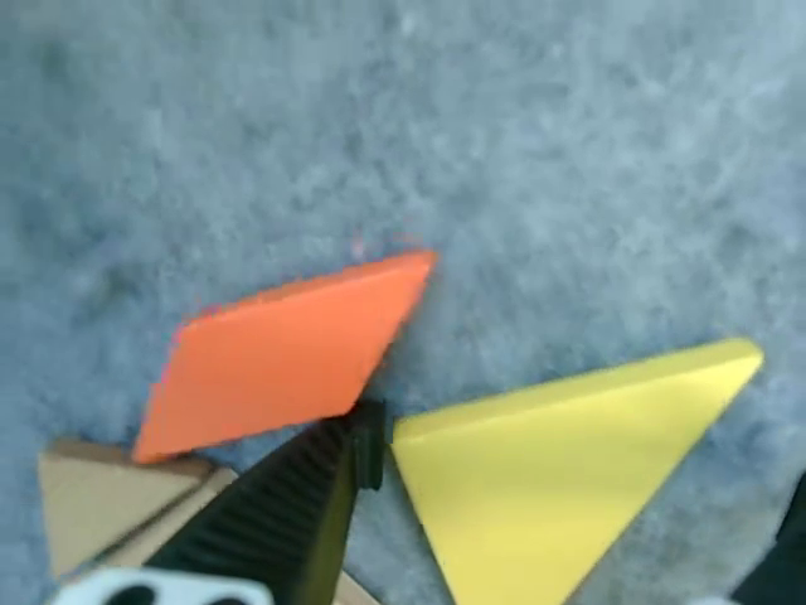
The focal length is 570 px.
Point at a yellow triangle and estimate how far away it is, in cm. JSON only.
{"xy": [567, 441], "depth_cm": 10.7}
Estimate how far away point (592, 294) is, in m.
0.102
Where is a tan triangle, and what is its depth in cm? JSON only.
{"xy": [95, 498], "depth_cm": 11.8}
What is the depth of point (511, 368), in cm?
10.9
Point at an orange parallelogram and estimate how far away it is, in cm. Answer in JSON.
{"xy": [283, 354], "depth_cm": 10.3}
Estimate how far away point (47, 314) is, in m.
0.113
